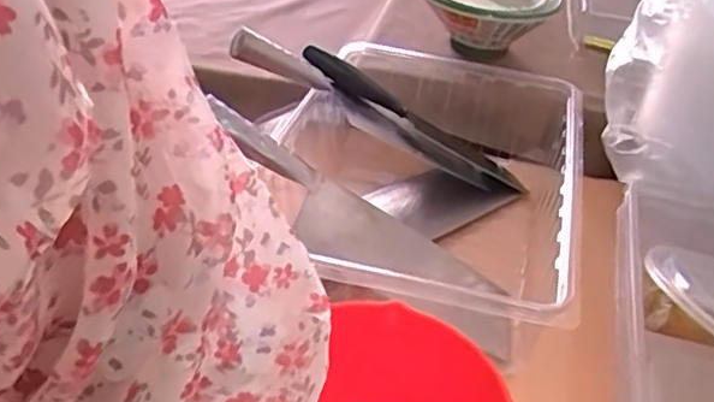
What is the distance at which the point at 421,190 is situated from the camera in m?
0.795

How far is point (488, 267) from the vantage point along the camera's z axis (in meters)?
0.679

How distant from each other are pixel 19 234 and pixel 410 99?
2.461 ft

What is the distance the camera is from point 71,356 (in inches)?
8.26

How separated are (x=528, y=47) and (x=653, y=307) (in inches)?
23.60

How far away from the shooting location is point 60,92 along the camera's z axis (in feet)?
0.455

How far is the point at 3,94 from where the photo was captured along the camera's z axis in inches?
5.15

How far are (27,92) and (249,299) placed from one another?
156 millimetres

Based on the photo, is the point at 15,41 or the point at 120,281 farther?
the point at 120,281

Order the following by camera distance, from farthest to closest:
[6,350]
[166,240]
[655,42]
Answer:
[655,42] > [166,240] > [6,350]

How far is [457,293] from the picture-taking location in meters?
0.477

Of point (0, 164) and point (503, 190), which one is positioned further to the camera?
point (503, 190)

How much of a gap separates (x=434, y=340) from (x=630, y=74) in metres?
0.338

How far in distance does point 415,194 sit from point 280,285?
49.2cm

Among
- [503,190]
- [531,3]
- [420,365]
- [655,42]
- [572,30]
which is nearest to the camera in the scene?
[420,365]

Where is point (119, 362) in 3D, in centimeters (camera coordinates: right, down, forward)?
(-8.3, 5.7, 24.8)

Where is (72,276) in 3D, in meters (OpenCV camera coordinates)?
(-0.088, 0.023, 0.222)

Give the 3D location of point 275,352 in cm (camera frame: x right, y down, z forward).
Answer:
(-3.0, 5.7, 26.4)

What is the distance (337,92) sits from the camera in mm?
699

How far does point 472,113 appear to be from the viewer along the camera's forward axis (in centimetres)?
84.3

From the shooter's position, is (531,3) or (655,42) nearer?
(655,42)

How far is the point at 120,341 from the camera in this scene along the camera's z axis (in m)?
0.249

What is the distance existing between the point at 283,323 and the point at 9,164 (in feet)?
0.497
